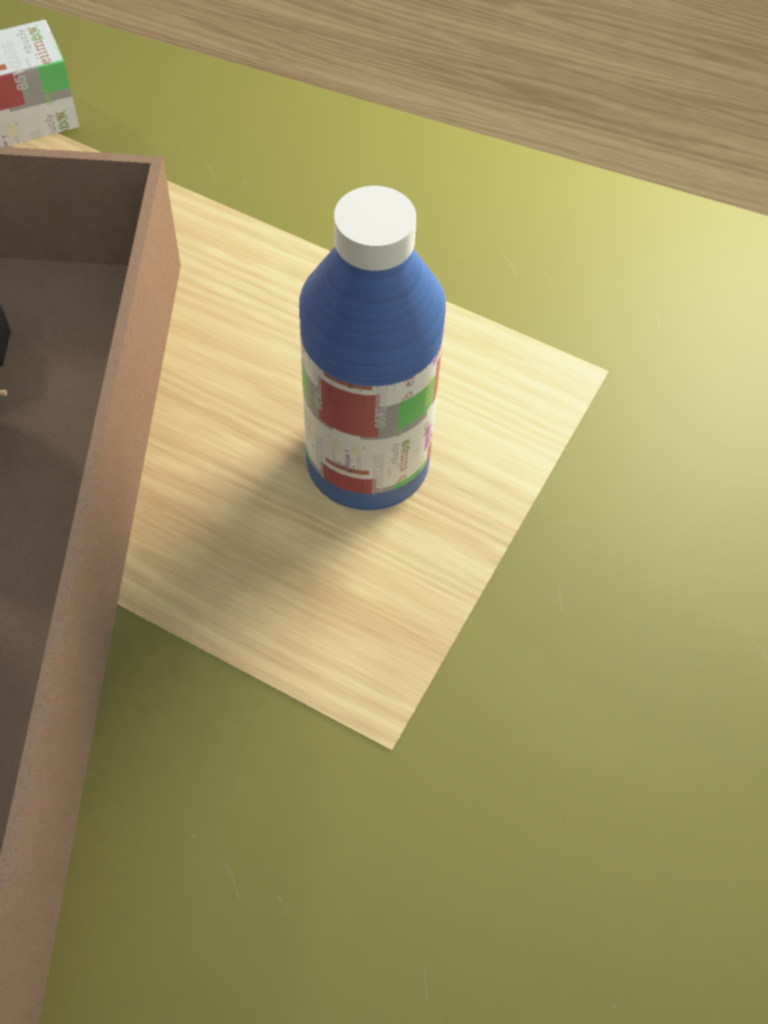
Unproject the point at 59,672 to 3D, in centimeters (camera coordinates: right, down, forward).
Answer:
(-11.9, 5.9, 44.9)

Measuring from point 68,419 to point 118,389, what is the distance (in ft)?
0.27

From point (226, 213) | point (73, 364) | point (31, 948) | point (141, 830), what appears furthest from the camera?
point (226, 213)

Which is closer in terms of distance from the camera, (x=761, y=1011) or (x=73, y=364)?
(x=761, y=1011)

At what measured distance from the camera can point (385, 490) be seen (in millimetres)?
556

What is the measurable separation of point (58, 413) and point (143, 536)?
0.08 m

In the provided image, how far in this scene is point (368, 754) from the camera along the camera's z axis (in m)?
0.51

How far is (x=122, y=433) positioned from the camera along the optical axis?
52.9 centimetres

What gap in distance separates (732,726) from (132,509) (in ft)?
0.92

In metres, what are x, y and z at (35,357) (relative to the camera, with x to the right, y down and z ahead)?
(-0.173, -0.077, 0.606)

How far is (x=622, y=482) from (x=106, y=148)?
0.35 metres

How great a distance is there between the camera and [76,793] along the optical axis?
1.595 feet

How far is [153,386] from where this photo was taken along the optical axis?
591mm

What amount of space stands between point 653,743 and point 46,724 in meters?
0.25

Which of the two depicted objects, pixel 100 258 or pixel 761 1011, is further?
pixel 100 258

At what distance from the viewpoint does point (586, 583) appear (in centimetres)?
55.3

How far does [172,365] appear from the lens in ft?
2.00

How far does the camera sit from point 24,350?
608mm

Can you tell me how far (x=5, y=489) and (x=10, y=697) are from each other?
10.5 centimetres

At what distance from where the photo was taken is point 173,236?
24.34 inches

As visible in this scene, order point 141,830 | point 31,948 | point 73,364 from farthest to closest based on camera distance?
point 73,364 → point 141,830 → point 31,948

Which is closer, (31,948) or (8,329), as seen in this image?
(31,948)

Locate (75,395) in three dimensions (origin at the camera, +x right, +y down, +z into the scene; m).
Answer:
(-0.150, -0.057, 0.595)
